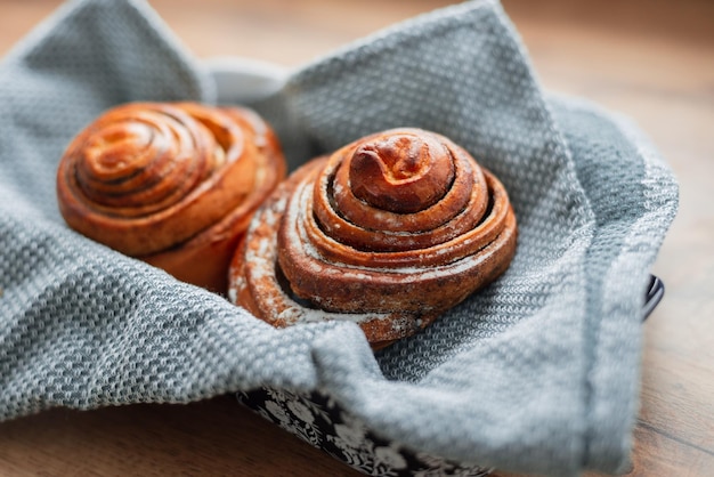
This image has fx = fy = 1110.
Please compute the straight-line distance between the spot at [420, 229] and the powdered sugar dusted bun seen at [375, 237]. Give it in meters. Number only. 0.016
Estimate depth: the spot at [346, 110]. Give it in meters. Number only. 0.469
What distance separates the powdered sugar dusted bun seen at [375, 237] from the camera in meters? Number only. 0.384
